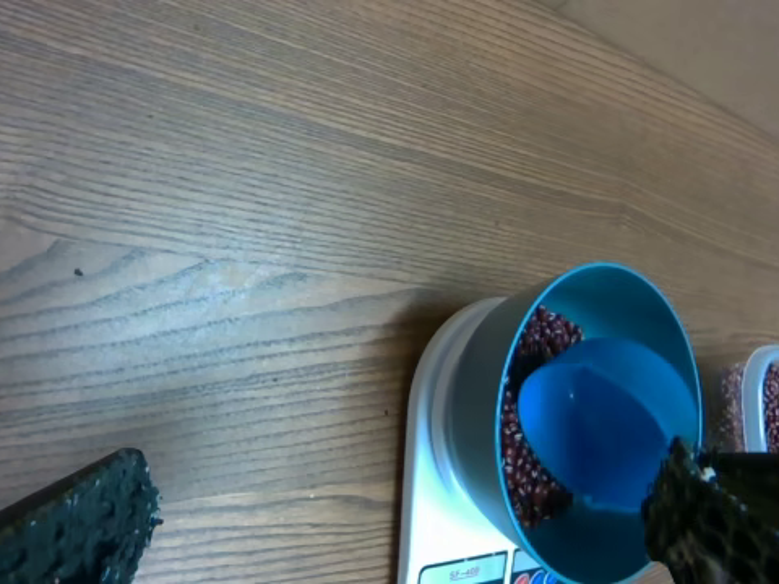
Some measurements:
Right now, the small blue scoop near x=607, y=403 is 21.8 cm from the gripper tips.
Right now, the scale near x=455, y=550 is 24.8 cm from the gripper tips.
Right now, the bowl near x=585, y=544 is 25.1 cm from the gripper tips.
